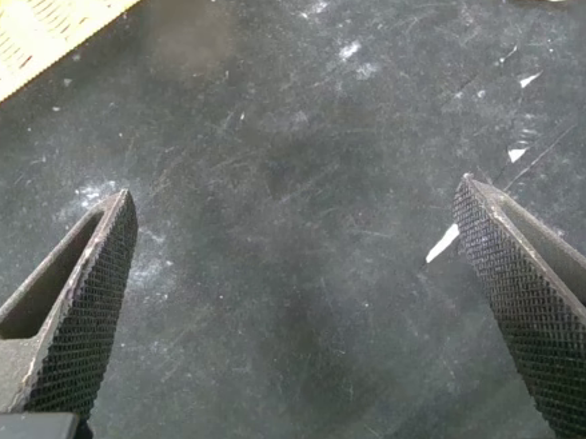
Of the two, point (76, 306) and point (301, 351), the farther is point (301, 351).
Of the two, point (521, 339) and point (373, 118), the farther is point (373, 118).
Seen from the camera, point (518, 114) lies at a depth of 0.26 metres.
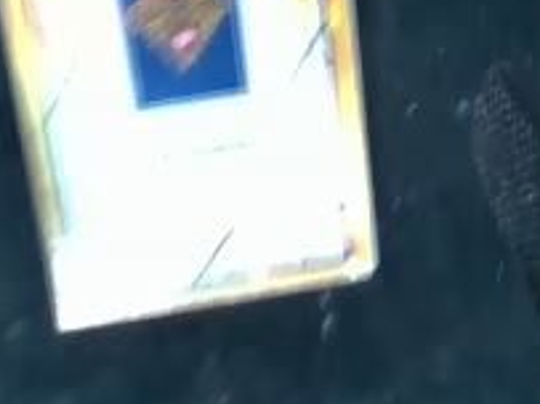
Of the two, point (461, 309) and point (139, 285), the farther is point (461, 309).
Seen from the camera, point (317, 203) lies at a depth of 0.16 metres.
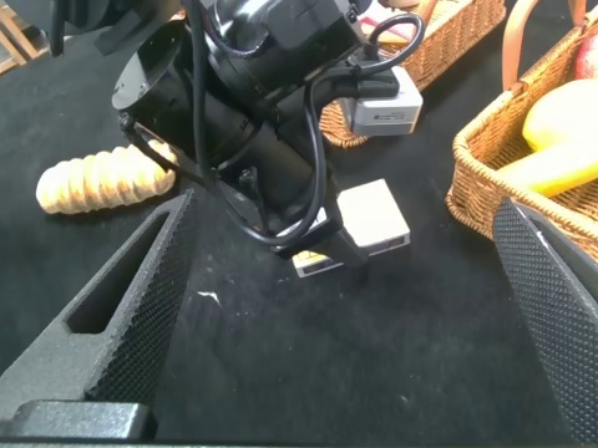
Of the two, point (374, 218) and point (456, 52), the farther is point (456, 52).
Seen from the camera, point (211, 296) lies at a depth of 0.34 metres.
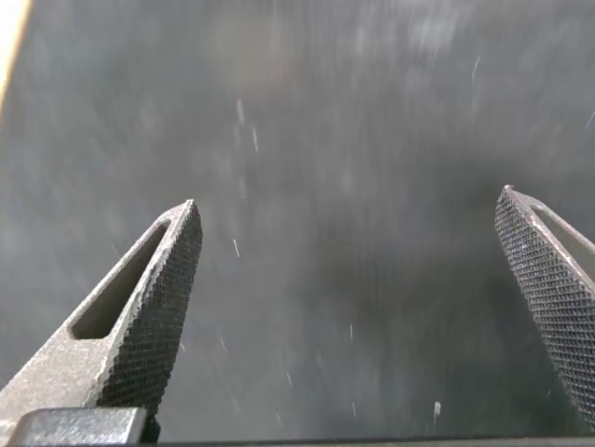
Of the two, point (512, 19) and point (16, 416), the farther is point (512, 19).
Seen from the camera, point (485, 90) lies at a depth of 0.25 metres.
